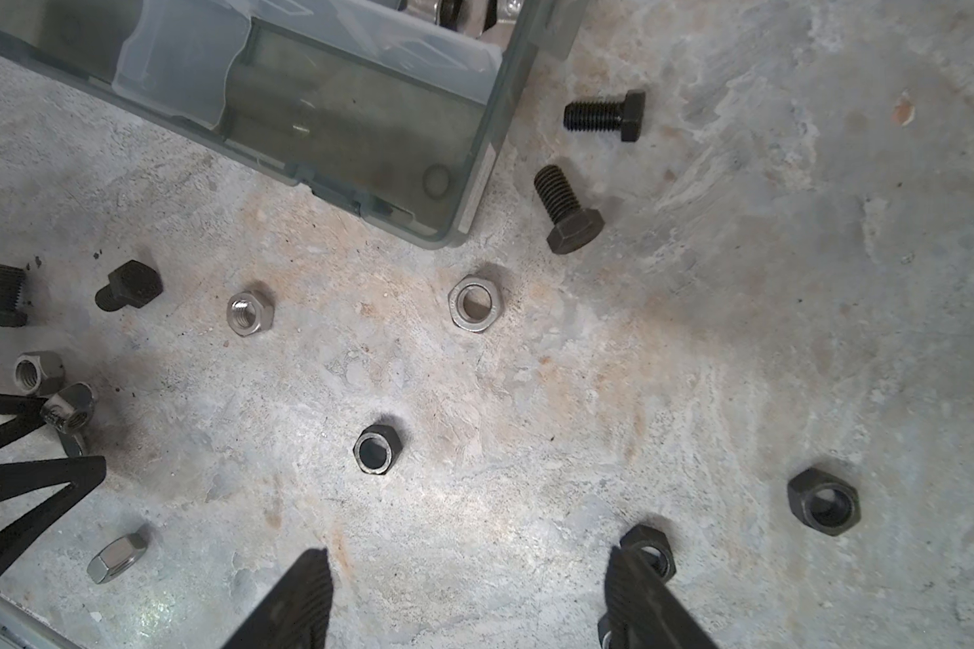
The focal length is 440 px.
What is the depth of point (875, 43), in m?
0.174
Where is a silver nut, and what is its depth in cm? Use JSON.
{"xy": [39, 367], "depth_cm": 26.3}
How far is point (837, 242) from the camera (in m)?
0.180
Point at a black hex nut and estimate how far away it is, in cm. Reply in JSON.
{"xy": [822, 495], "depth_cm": 18.0}
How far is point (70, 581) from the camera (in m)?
0.284
